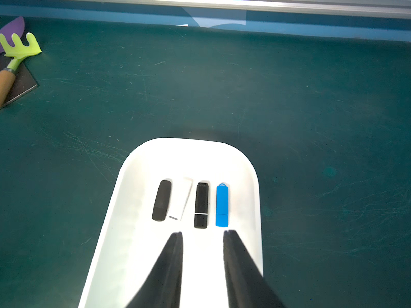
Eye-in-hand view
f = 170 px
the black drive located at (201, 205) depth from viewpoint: 25.1 cm
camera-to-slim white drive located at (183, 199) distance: 25.7 cm
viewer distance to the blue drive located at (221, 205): 25.3 cm
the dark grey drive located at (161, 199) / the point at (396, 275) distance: 31.1 cm
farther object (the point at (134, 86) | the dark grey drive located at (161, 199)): the point at (134, 86)
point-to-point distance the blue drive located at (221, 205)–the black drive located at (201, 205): 2.9 cm
